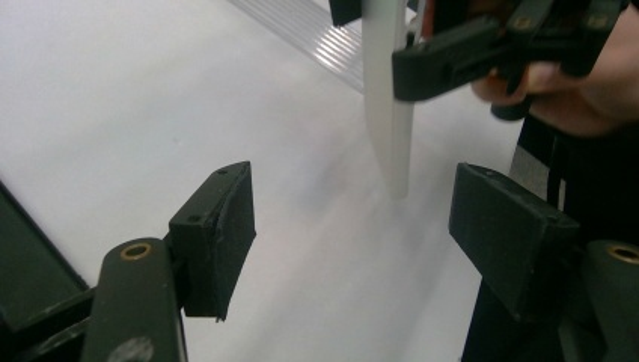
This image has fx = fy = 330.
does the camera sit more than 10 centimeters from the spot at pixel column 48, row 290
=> Yes.
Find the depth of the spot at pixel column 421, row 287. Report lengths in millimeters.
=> Around 240 millimeters.
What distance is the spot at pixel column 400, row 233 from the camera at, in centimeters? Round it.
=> Estimated at 26 centimeters.
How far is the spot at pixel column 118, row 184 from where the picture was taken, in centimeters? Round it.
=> Looks like 20 centimeters.
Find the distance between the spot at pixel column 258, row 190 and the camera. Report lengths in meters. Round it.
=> The spot at pixel column 258, row 190 sits about 0.24 meters away.
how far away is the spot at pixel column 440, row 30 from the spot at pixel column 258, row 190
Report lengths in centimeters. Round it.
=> Around 15 centimeters, point to point.
